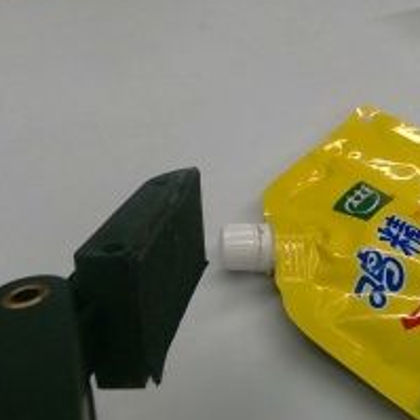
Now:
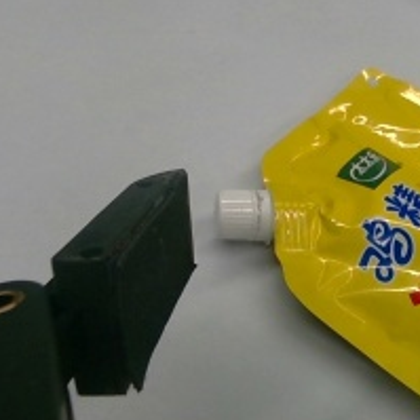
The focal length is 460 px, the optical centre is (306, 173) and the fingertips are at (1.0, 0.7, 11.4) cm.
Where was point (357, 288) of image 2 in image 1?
[353, 314]
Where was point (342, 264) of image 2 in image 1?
[338, 292]
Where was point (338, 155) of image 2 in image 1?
[334, 189]
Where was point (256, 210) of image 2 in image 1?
[257, 241]
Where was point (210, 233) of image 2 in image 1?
[214, 264]
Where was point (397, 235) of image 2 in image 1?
[389, 263]
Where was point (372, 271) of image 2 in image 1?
[366, 298]
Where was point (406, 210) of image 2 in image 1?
[397, 239]
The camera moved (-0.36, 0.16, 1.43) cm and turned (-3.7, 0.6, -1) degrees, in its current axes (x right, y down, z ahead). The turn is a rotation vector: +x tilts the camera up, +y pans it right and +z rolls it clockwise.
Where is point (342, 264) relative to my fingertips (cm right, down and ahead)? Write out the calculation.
In image 1: (338, 292)
Lens distortion: small
Corrected for the turn = (338, 292) rotated by (3.7, -0.6, 1) degrees = (331, 261)
Parallax in x = 331 − 342 = -11 px
Pixels from centre = 331 − 306 = 25 px
Depth = (focal length × move right − pixels from centre × move ahead) / parallax = (460 × (-0.36) − 25 × 1.43) / (-11) = (-165.6 − 35.75) / (-11) = -201.35 / (-11) = 18.3 cm
Right of the camera = (x − centre x) × depth / focal length = (342 − 306) × 18.3 / 460 = 1.4 cm
Down from the camera = (y − centre y) × depth / focal length = (264 − 173) × 18.3 / 460 = 3.6 cm
Offset = (right, down, depth) − fingertips = (1.4, 3.6, 18.3) − (1.0, 0.7, 11.4) = (0.4, 2.9, 6.9) cm
Between the fingers? no
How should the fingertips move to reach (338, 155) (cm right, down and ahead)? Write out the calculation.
In image 1: (334, 189)
Lens distortion: small
Corrected for the turn = (334, 189) rotated by (3.7, -0.6, 1) degrees = (329, 160)
Parallax in x = 329 − 338 = -9 px, too small to triangulate
Depth ≈ 21.3 cm
Right of the camera = (x − centre x) × depth / focal length = (338 − 306) × 21.3 / 460 = 1.5 cm
Down from the camera = (y − centre y) × depth / focal length = (155 − 173) × 21.3 / 460 = -0.8 cm
Offset = (right, down, depth) − fingertips = (1.5, -0.8, 21.3) − (1.0, 0.7, 11.4) = (0.5, -1.5, 9.9) cm
Between the fingers? no
